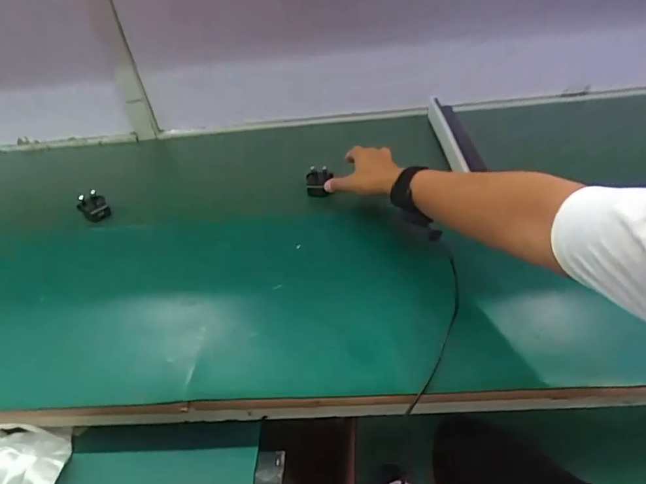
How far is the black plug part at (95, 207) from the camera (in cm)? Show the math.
Opposite edges: (82, 193), (97, 222)
Physical size ≈ 5.9 cm
Size in pixels = √((97 − 82)² + (222 − 193)²) = 33 px
Focal length ≈ 440 px
Distance = focal length × physical size / size in pixels = 440 × 5.9 / 33 = 78.7 cm
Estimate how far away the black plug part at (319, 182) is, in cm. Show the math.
Opposite edges: (324, 166), (323, 197)
Physical size ≈ 5.4 cm
Size in pixels = √((324 − 323)² + (197 − 166)²) = 31 px
Distance = focal length × physical size / size in pixels = 440 × 5.4 / 31 = 76.6 cm
